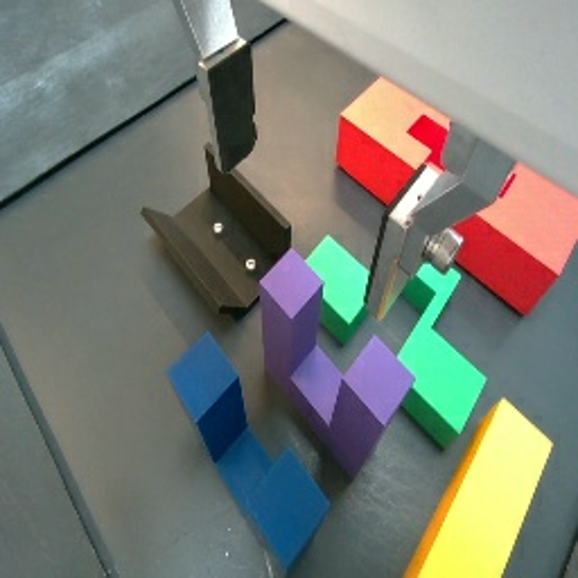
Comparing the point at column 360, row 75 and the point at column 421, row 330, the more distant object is the point at column 360, row 75.
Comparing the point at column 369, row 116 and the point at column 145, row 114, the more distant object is the point at column 145, row 114.
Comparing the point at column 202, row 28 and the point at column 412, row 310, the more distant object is the point at column 412, row 310.
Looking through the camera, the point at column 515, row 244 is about 30cm away.
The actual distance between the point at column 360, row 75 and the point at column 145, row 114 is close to 30cm.
